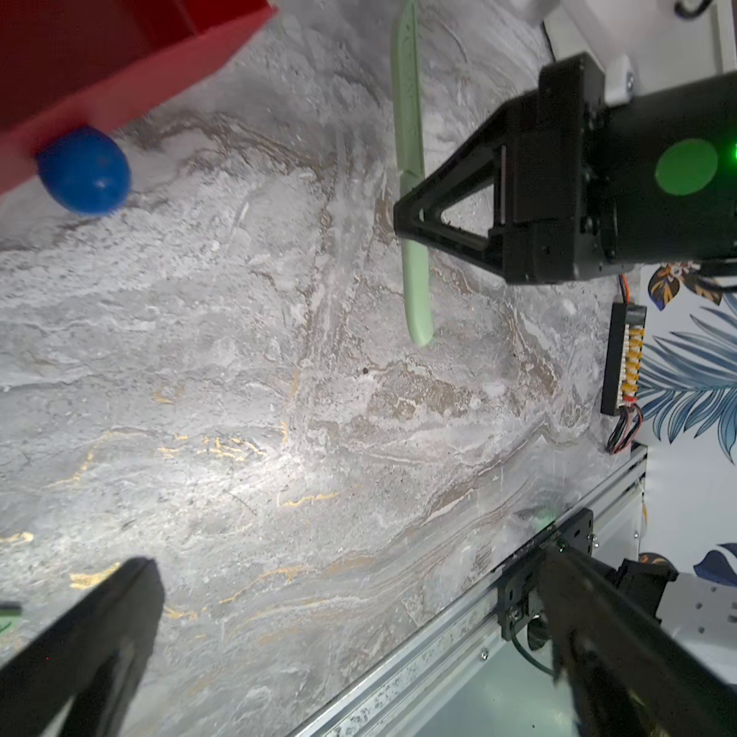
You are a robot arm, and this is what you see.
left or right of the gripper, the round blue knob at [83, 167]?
The round blue knob at [83, 167]? left.
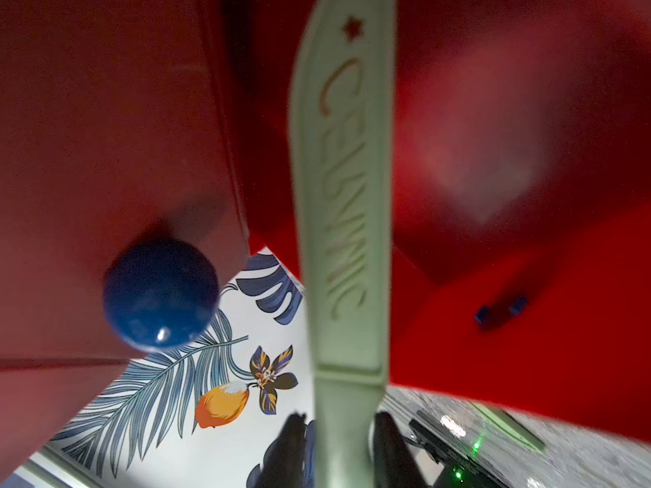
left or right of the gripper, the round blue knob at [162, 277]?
The round blue knob at [162, 277]? left.
